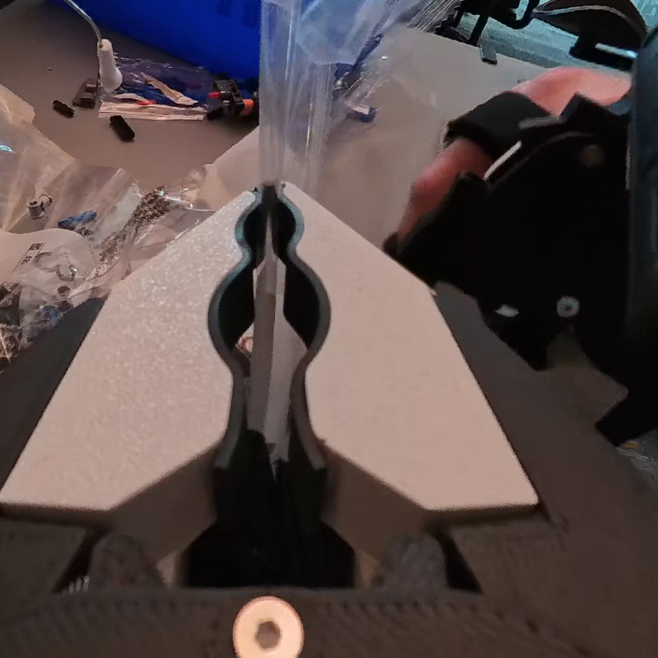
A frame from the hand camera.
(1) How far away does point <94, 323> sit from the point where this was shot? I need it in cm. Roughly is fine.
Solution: 9
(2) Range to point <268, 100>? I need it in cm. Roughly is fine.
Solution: 13
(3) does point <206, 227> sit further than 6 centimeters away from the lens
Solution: Yes.
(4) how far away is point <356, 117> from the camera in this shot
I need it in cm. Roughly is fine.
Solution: 43
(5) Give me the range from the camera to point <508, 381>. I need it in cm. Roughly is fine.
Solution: 8
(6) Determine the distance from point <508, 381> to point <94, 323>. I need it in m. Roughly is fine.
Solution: 0.06
